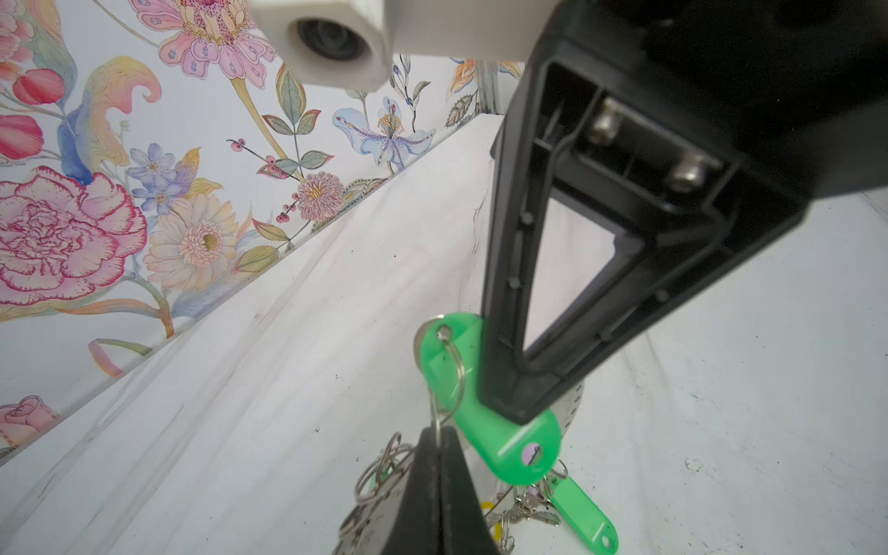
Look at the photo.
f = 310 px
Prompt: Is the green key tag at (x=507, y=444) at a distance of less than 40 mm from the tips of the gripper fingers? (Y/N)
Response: Y

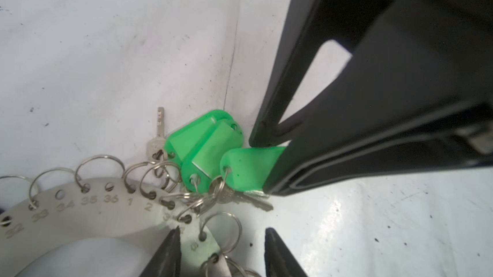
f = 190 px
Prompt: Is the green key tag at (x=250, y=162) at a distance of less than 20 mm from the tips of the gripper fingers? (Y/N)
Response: N

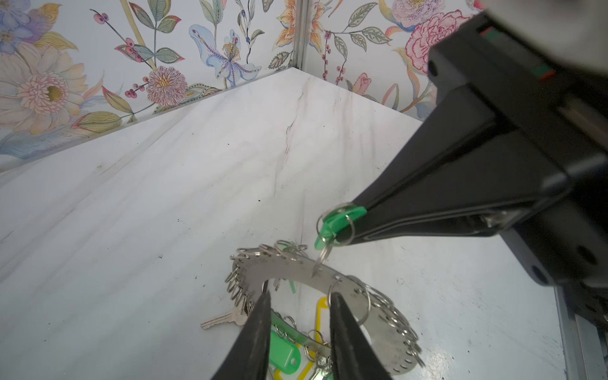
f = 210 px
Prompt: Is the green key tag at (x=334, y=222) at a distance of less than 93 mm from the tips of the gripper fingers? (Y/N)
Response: Y

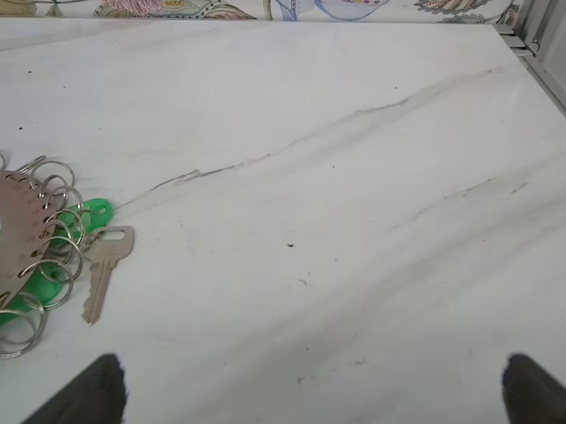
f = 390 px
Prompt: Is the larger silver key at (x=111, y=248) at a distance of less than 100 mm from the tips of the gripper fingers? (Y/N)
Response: N

